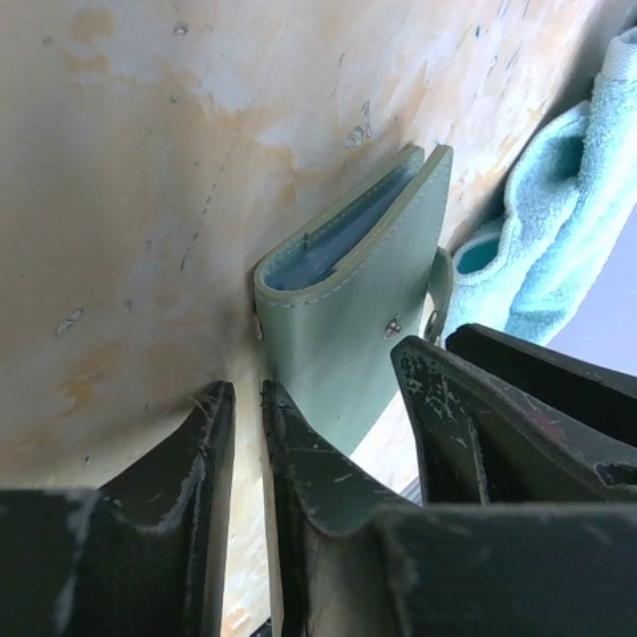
How far sideways must you move the gripper to be aligned with the light blue towel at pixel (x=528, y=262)? Report lengths in centimeters. right: 13.8
Determine if the card holder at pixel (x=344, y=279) is positioned left of the end effector. No
In the direction the fingers point, how far is the light blue towel ahead of the jaws? Report lengths in centimeters. 11.8
How far forward must the end effector still travel before its fingertips come level with the card holder? Report lengths in centimeters. 0.9
